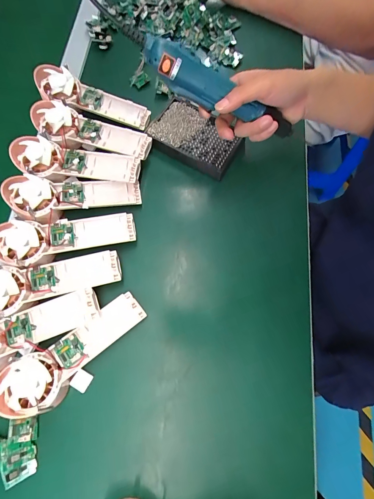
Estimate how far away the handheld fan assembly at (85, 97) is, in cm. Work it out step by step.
Endpoints: (33, 76), (150, 114)
True size: about 19.9 cm
Size in pixels = sqrt((150 - 33)^2 + (114 - 76)^2) = 123 px
Focal length: about 280 px
Depth = focal length * true size / size in pixels = 280 * 19.9 / 123 = 45.3 cm
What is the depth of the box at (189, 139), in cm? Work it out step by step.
Endpoints: (153, 120), (228, 167)
True size: about 14.1 cm
Size in pixels = sqrt((228 - 153)^2 + (167 - 120)^2) = 89 px
Depth = focal length * true size / size in pixels = 280 * 14.1 / 89 = 44.4 cm
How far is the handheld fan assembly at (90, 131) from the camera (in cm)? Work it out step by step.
Endpoints: (29, 110), (148, 155)
True size: about 19.1 cm
Size in pixels = sqrt((148 - 29)^2 + (155 - 110)^2) = 127 px
Depth = focal length * true size / size in pixels = 280 * 19.1 / 127 = 42.1 cm
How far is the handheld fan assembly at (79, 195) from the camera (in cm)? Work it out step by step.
Endpoints: (0, 193), (141, 204)
True size: about 20.1 cm
Size in pixels = sqrt((141 - 0)^2 + (204 - 193)^2) = 141 px
Depth = focal length * true size / size in pixels = 280 * 20.1 / 141 = 39.9 cm
